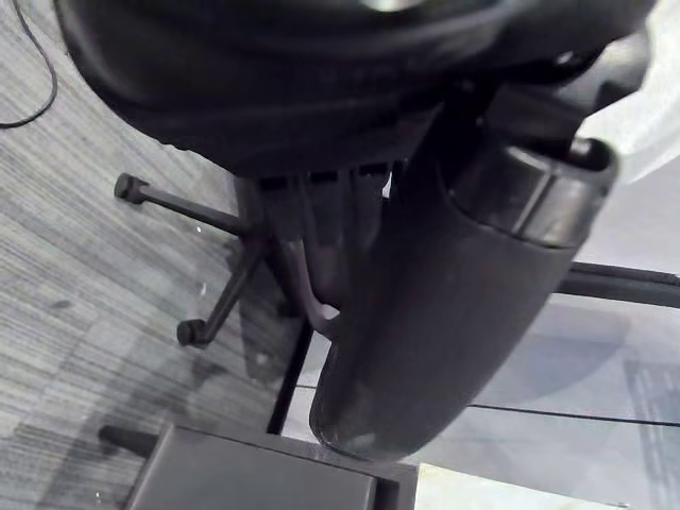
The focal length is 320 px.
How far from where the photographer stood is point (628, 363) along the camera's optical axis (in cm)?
68.3

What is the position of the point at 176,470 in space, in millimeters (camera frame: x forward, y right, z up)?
(386, -214, -240)

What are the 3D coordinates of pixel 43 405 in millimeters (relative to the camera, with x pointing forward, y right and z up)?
(546, -538, -233)

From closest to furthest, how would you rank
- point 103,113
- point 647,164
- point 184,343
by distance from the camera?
1. point 647,164
2. point 103,113
3. point 184,343

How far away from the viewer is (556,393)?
70.8 cm

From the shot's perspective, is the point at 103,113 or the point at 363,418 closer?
the point at 363,418

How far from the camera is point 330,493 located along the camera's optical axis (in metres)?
0.285

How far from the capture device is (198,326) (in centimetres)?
78.4

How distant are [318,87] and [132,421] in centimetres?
84.8

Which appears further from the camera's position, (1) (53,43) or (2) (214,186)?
(2) (214,186)

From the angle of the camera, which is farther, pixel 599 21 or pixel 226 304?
pixel 226 304

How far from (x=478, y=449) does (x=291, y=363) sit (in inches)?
24.60

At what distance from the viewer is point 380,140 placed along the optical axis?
6.1 centimetres

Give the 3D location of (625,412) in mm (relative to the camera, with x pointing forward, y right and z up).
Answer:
(632, 534, -282)

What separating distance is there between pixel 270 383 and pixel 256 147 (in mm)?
1060

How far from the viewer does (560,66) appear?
1.63 inches

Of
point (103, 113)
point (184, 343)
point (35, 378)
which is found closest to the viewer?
point (35, 378)

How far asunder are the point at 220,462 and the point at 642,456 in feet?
2.352

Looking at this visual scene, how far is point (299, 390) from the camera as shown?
3.279 feet

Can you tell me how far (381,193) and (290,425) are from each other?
3.238ft

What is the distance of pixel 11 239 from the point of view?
0.525 meters

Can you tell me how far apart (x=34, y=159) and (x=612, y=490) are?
1179mm

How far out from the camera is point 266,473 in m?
0.329
